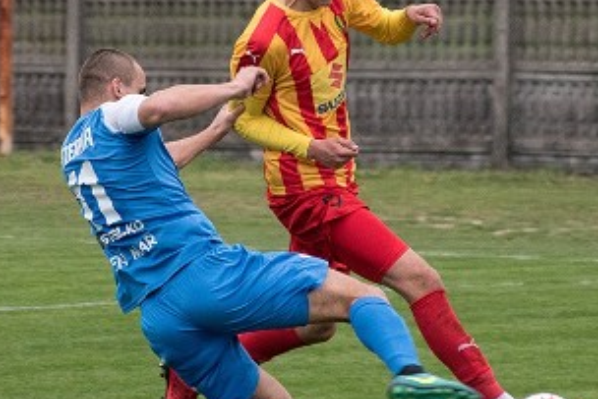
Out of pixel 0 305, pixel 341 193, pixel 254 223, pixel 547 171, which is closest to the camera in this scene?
pixel 341 193

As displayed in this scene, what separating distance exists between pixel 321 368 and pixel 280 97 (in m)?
3.18

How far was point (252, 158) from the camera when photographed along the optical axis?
46311 millimetres

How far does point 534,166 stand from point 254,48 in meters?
26.4

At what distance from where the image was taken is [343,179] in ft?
59.9

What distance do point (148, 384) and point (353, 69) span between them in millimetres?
25465

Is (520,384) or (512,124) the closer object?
(520,384)

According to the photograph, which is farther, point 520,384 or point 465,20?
point 465,20

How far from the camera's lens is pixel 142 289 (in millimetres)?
16866

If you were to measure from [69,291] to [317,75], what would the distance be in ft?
28.2

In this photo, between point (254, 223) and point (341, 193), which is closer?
point (341, 193)

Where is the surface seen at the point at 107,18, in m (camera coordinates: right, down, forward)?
(-2.04, -1.93, 48.22)

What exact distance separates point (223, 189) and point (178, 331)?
2430cm

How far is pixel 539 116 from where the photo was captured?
146 ft

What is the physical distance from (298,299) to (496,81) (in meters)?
28.3

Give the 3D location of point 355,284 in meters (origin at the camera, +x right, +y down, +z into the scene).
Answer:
(0.21, 0.31, 16.84)

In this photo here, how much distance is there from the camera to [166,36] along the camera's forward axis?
47.6m

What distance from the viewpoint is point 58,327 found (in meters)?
23.9

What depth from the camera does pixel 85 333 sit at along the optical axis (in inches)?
928

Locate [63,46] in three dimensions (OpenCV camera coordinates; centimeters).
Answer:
(-251, -164, 4832)

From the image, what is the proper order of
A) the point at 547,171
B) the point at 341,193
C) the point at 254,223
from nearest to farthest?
the point at 341,193
the point at 254,223
the point at 547,171

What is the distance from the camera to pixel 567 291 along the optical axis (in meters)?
26.8

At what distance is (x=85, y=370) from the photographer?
21.1m
